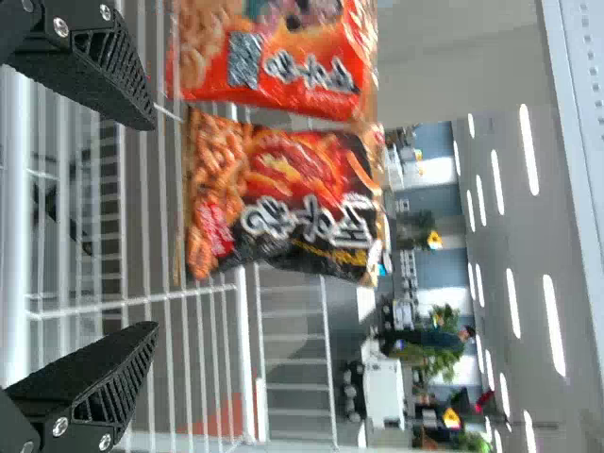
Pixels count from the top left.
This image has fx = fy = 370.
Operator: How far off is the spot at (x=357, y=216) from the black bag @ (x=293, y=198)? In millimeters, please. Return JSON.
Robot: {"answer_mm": 64}
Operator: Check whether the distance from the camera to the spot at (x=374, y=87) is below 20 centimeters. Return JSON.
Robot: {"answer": false}
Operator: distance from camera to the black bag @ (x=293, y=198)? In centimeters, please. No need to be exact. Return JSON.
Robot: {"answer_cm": 36}
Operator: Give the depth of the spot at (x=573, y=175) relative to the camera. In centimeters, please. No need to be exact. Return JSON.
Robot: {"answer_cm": 34}
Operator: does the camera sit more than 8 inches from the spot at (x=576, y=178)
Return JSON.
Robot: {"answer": true}
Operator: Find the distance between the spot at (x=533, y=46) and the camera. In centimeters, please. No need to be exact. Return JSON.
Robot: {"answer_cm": 144}
